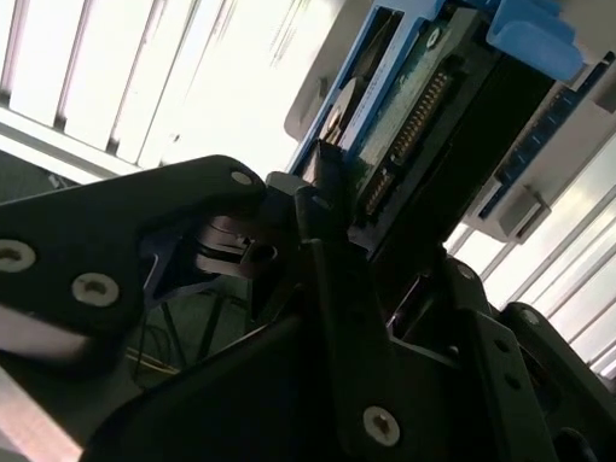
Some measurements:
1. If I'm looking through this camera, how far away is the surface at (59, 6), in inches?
about 12.6 in
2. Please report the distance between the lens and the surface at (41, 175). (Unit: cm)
about 134.6 cm
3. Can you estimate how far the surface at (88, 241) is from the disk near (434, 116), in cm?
about 7.7 cm
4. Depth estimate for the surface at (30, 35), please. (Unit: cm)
about 33.1 cm
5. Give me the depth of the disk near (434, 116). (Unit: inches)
about 4.3 in
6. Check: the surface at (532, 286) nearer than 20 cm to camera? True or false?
false
